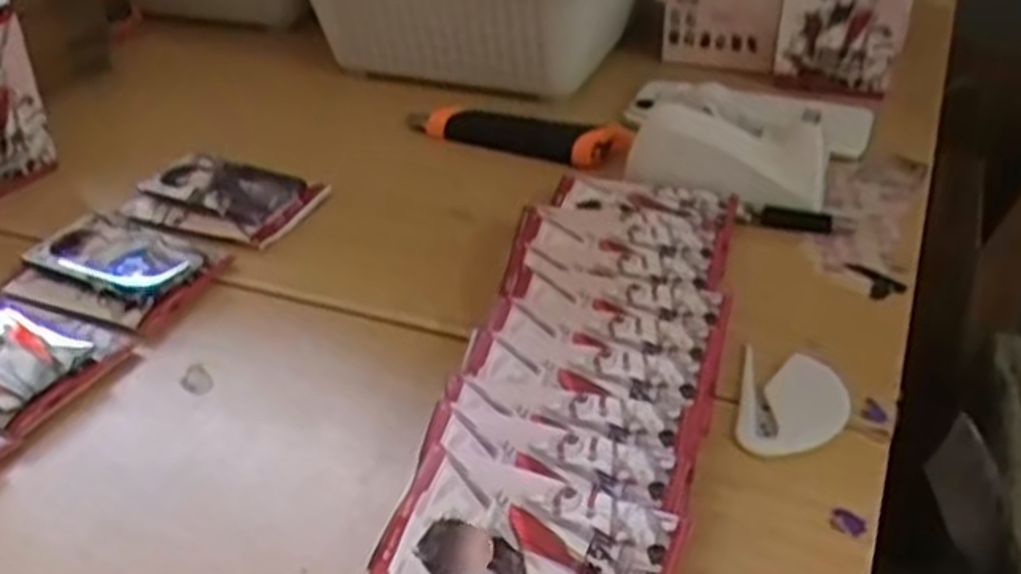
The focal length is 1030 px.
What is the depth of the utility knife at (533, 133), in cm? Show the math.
Opposite edges: (408, 125), (628, 150)
Real span across the view ≈ 14.1 cm
Span in the image = √((628 - 408)² + (150 - 125)²) = 221 px
Distance from the camera = focal length · real span / span in the image = 1030 · 14.1 / 221 = 65.7 cm
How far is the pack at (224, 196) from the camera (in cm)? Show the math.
Opposite edges: (121, 210), (329, 186)
Real span across the view ≈ 12.2 cm
Span in the image = √((329 - 121)² + (210 - 186)²) = 209 px
Distance from the camera = focal length · real span / span in the image = 1030 · 12.2 / 209 = 60.1 cm
